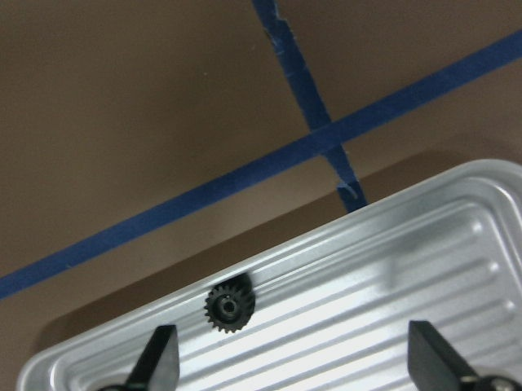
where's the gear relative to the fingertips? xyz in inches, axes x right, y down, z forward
-1.0, -0.4, 0.3

